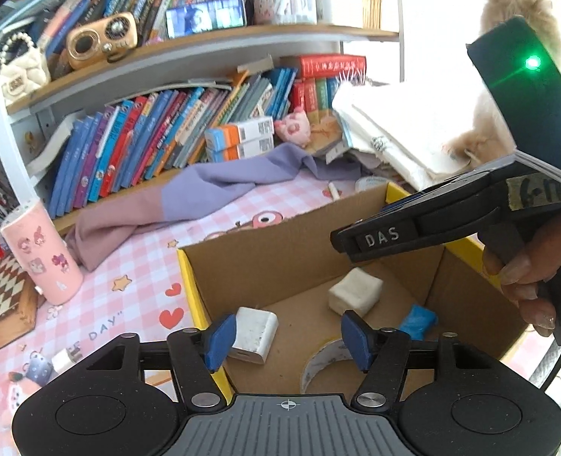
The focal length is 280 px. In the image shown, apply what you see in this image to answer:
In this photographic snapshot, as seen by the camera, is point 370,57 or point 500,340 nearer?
point 500,340

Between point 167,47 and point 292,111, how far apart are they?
34.5 centimetres

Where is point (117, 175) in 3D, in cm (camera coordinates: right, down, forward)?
(-35.8, -12.2, 54.2)

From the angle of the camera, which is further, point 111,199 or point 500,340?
point 111,199

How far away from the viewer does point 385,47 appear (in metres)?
0.651

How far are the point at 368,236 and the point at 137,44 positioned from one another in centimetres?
54.2

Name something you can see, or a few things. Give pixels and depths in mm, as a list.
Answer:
- open cardboard box (289, 248): 290 mm
- white foam-like block (355, 296): 284 mm
- white charger block (253, 334): 260 mm
- tape roll (326, 360): 243 mm

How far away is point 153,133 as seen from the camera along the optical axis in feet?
1.769

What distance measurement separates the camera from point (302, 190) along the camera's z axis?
0.548 m

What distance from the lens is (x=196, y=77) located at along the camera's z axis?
628 mm

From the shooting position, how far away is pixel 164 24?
16.37 inches

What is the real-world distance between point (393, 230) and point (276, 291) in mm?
213

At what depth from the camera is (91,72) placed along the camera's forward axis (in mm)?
362

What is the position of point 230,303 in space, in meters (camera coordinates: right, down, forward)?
(-0.054, 0.081, 0.296)

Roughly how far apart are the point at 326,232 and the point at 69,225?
522 millimetres

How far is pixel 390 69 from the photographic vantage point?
660mm

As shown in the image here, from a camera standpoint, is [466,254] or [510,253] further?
[466,254]

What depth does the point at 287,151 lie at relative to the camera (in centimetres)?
59.7
